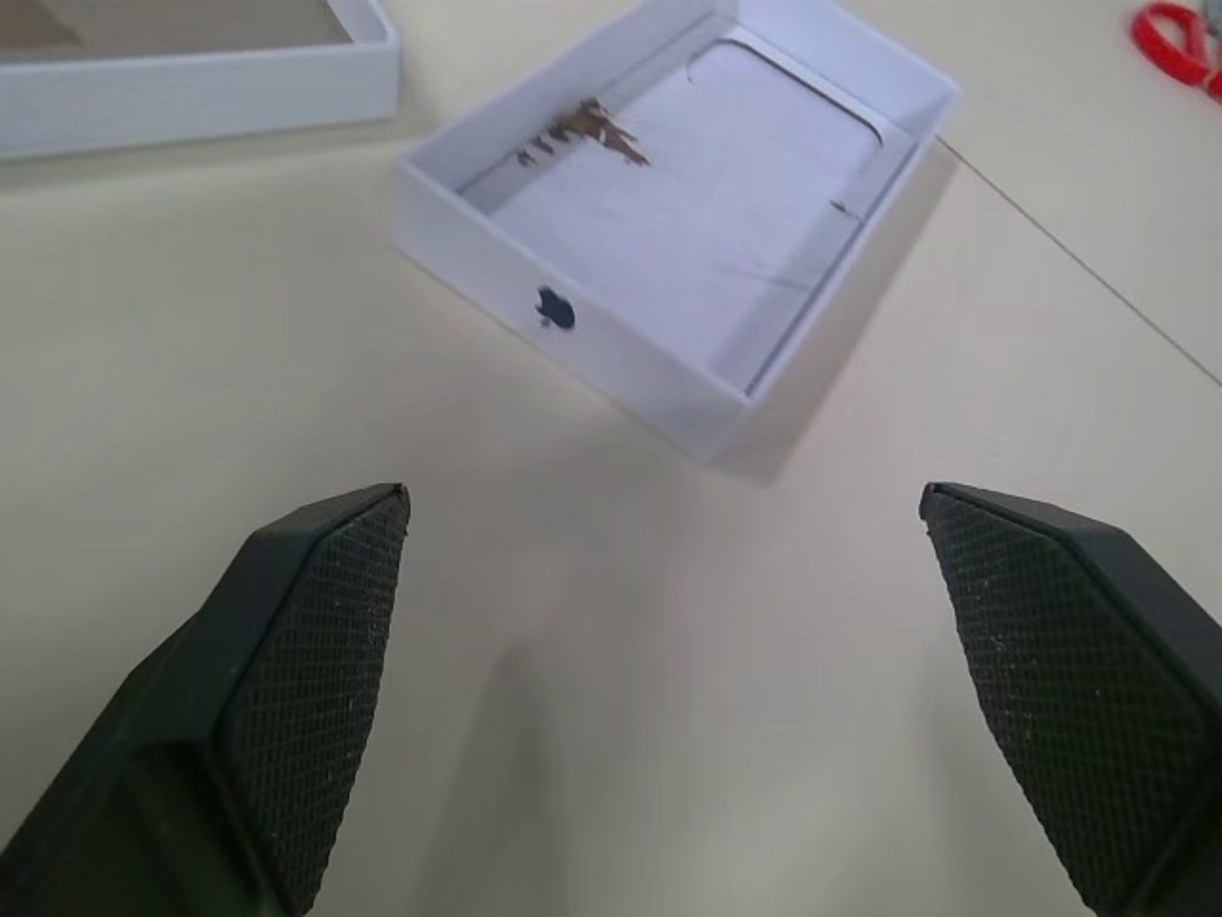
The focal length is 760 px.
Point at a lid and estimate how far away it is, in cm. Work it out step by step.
Location: (686, 211)
Edges: (531, 77), (877, 304)
Apparent size = √((877 − 531)² + (304 − 77)²) = 414 px
Physical size ≈ 11.8 cm
Depth = focal length × physical size ÷ apparent size = 760 × 11.8 ÷ 414 = 21.7 cm
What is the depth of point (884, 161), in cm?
26.3
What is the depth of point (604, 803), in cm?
12.5
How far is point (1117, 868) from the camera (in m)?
0.07
